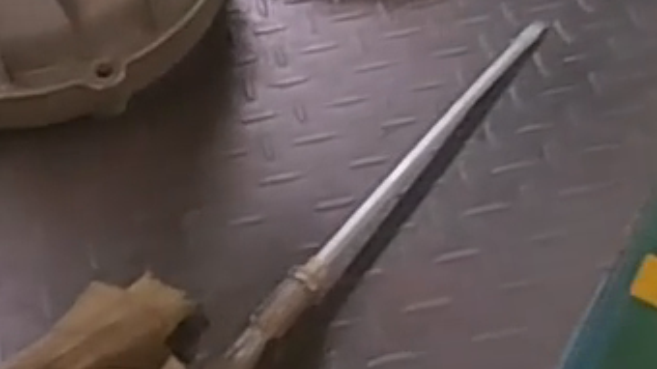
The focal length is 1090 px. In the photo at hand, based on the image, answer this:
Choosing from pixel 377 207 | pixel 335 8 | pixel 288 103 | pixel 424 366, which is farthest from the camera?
pixel 335 8

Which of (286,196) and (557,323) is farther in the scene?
(286,196)

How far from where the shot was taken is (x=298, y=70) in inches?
27.84

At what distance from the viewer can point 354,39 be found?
73.0 cm

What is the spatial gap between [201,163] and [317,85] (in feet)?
0.32

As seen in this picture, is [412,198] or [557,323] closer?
[557,323]

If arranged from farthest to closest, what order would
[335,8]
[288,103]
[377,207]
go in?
[335,8], [288,103], [377,207]

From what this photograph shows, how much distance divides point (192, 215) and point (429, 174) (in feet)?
0.46

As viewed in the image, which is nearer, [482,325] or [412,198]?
[482,325]

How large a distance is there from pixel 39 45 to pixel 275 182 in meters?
0.16

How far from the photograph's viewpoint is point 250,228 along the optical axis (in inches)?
24.29

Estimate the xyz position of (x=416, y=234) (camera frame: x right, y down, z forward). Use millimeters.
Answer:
(49, 28, 616)

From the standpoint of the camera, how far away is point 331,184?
0.64 m

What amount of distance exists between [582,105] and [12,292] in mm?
364

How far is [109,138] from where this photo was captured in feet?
2.16

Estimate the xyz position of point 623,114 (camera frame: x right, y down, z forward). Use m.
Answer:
(0.183, -0.043, 0.685)

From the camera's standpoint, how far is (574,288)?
1.924ft

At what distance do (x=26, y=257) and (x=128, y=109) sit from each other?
0.416ft

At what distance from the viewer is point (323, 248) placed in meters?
0.58

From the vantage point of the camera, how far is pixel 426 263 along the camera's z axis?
602 millimetres

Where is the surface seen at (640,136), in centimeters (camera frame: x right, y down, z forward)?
(18.9, -2.9, 67.1)

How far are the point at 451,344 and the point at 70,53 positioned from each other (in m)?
0.27

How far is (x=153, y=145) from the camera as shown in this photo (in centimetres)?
65.7
